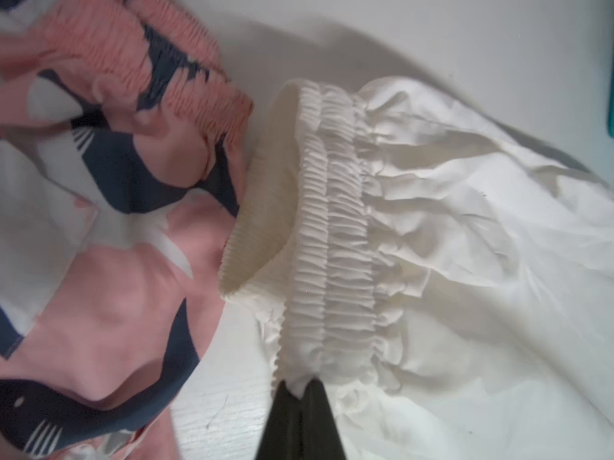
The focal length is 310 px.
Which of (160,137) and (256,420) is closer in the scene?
(160,137)

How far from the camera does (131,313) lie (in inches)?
5.14

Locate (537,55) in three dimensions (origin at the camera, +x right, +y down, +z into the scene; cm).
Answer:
(22.7, -16.2, 29.8)

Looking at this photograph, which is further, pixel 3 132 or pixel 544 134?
pixel 544 134

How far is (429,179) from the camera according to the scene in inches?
6.82

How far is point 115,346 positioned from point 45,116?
87 millimetres

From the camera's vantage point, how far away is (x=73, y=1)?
114 millimetres

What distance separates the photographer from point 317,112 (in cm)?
14.0

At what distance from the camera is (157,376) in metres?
0.143

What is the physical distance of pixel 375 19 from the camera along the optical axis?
0.711 feet

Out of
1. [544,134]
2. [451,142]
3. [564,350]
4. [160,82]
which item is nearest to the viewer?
[160,82]

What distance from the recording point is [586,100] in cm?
33.9

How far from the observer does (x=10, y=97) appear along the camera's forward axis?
100 millimetres

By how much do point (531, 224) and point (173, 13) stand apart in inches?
11.02

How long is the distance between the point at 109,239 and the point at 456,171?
18.3 centimetres

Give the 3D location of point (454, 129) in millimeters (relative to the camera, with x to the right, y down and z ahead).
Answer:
(89, -57, 184)

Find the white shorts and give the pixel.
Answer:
(467, 236)

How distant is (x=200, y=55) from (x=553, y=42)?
359 millimetres
